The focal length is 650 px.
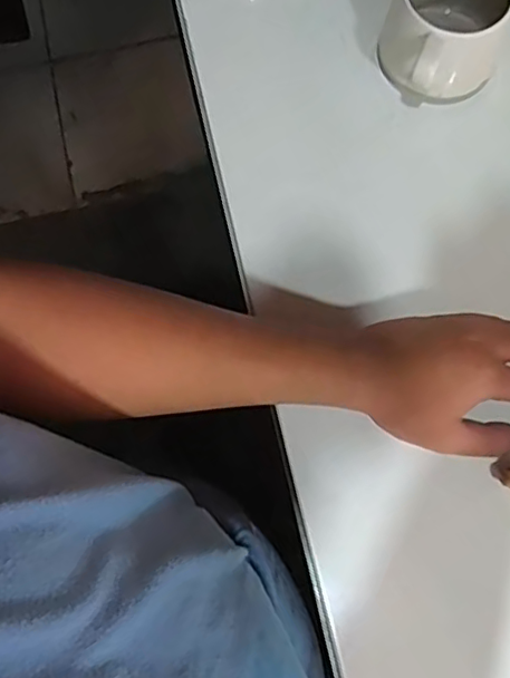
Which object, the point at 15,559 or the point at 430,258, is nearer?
the point at 15,559

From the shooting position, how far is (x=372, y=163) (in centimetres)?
49.5

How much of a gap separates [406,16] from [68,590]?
42.4cm

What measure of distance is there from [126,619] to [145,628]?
1.2cm

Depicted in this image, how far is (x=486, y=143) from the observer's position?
484 mm

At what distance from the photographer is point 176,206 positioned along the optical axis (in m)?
1.40

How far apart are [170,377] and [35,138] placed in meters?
1.57

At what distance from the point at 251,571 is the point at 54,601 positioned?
0.15 m

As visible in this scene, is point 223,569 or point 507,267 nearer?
point 223,569

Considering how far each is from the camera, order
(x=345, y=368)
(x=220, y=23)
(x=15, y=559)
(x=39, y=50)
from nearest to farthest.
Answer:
(x=15, y=559), (x=345, y=368), (x=220, y=23), (x=39, y=50)

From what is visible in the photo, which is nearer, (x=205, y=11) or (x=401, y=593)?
(x=401, y=593)

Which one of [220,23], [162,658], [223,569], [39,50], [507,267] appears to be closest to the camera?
[162,658]

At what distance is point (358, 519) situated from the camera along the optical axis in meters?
0.42

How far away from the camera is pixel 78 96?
1.58m

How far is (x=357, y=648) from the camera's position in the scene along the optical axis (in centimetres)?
41.1

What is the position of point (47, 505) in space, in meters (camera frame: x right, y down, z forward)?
(-0.071, 0.057, 0.225)

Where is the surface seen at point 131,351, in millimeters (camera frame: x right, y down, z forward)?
(-64, 7, 342)

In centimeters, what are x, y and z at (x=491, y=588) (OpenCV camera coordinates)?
(15.4, 16.2, 41.2)

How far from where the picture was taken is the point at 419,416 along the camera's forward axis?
399 millimetres

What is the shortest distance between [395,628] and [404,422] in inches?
5.30

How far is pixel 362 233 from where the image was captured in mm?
483

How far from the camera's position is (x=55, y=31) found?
6.424ft

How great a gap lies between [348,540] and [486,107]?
339 millimetres
